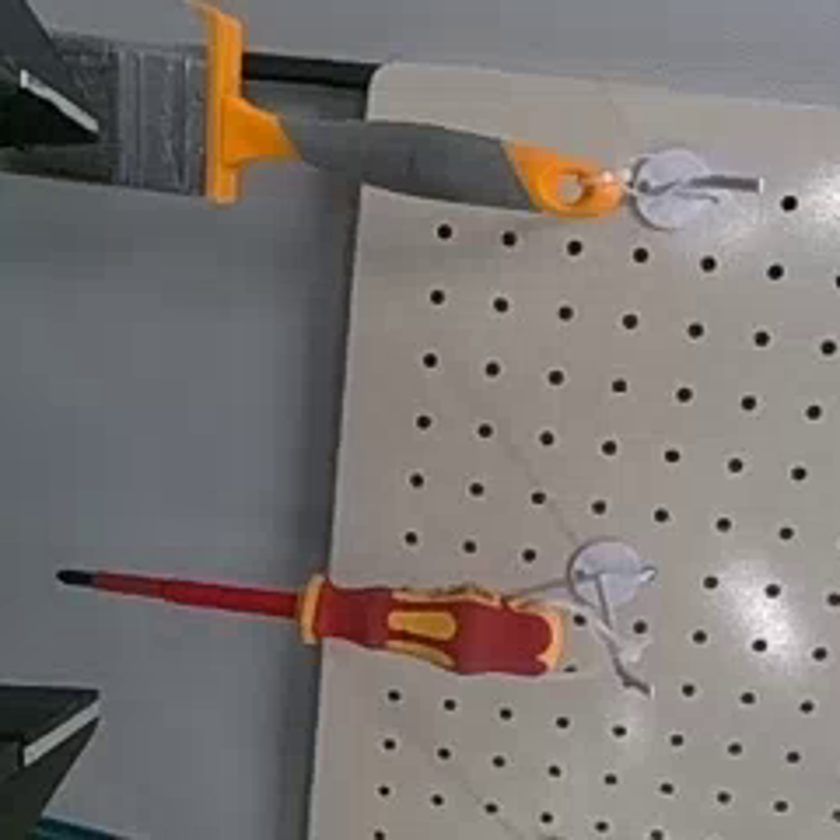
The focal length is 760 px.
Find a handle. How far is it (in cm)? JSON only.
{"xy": [477, 631], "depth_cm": 27.7}
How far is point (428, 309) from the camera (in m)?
0.344
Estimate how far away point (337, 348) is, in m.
0.381
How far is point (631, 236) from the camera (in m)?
0.327
